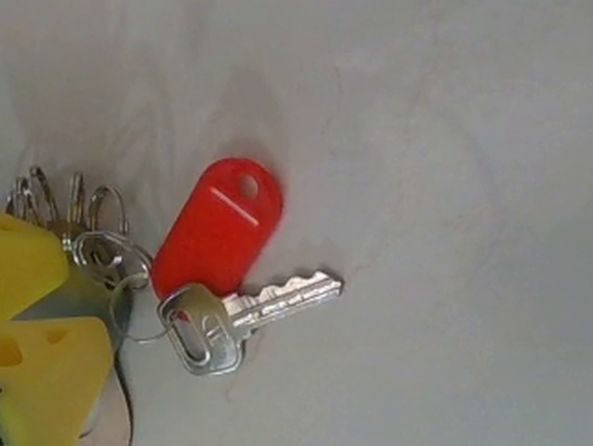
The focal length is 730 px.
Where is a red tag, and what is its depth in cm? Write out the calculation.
Pixel: (227, 220)
Edges: (181, 214), (256, 257)
Span in the image = sqrt((256 - 181)^2 + (257 - 214)^2) = 86 px
Real span ≈ 2.2 cm
Depth = focal length * real span / span in the image = 730 * 2.2 / 86 = 18.7 cm
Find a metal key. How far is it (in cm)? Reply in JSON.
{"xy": [210, 328], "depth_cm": 18.8}
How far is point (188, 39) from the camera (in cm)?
17.9
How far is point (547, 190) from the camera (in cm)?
13.9
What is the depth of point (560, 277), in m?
0.140
